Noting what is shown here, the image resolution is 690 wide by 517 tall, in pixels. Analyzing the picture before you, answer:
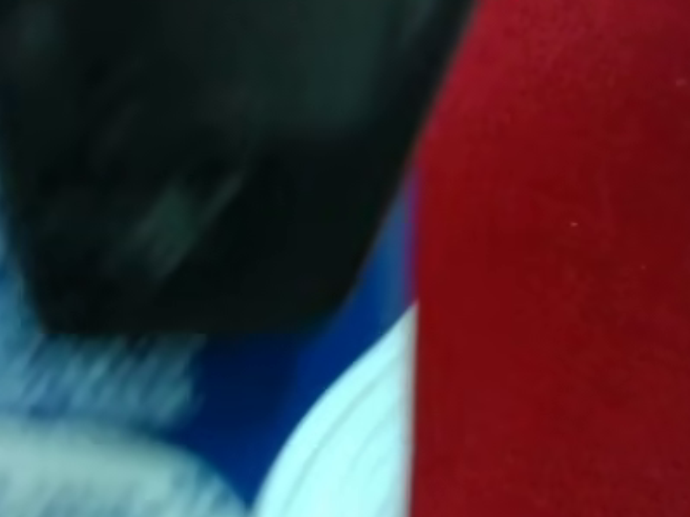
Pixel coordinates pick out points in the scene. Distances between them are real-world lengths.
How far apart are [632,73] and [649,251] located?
69 millimetres

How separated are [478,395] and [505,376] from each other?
1.2cm

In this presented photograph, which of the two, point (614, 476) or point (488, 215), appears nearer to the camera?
point (614, 476)

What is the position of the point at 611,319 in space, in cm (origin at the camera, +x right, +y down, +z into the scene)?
(9.2, 2.1, 37.0)

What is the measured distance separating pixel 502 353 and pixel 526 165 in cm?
7.1

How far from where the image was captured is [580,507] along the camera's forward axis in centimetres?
35.2

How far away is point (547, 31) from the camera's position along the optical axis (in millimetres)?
406

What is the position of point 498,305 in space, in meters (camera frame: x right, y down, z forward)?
(0.054, 0.017, 0.376)

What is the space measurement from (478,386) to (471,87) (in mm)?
114

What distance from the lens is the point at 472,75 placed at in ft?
1.33

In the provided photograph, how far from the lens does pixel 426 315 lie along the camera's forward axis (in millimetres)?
378

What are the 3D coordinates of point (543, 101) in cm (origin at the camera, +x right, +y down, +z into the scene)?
(7.3, -5.8, 39.8)

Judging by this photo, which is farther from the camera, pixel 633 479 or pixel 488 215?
pixel 488 215

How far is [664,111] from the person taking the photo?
0.39m

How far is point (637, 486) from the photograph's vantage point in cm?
35.2

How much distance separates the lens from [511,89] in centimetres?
40.1

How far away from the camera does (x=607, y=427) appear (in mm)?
359

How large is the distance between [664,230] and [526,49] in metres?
0.09

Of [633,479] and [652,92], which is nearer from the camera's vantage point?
[633,479]

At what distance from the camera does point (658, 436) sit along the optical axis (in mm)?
356
